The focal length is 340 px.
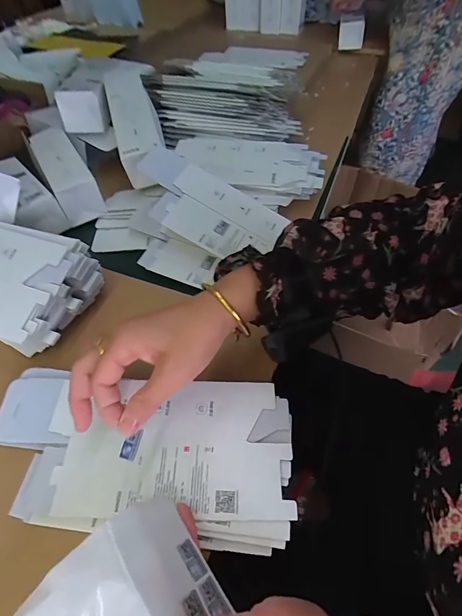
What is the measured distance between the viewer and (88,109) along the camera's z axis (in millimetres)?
570

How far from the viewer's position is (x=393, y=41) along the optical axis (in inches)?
35.18

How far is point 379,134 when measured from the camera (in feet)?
3.48

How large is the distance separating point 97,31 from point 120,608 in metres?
1.51

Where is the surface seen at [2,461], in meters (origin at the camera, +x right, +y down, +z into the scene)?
(-0.219, 0.147, 0.323)

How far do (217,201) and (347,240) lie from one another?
232 millimetres

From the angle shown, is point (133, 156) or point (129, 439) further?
point (133, 156)

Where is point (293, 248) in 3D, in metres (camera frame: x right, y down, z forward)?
(0.057, -0.054, 0.309)

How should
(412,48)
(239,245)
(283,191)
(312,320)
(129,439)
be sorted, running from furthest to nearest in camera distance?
(412,48)
(283,191)
(239,245)
(312,320)
(129,439)

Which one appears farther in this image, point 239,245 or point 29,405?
point 239,245

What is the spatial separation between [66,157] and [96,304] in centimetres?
25.7

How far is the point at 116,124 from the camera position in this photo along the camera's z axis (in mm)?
533

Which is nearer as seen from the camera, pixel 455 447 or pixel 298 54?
pixel 455 447

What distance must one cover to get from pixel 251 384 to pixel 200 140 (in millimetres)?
476

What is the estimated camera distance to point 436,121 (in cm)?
103.0

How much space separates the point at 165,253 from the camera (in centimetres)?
47.6

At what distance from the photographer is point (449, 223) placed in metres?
0.28

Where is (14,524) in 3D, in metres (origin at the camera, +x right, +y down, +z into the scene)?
(-0.187, 0.187, 0.292)

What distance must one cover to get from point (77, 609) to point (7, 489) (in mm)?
154

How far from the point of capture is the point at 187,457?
30.6 cm

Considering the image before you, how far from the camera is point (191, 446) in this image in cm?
31.0

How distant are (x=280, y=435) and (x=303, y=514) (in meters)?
0.26

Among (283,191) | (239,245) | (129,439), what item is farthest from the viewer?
(283,191)
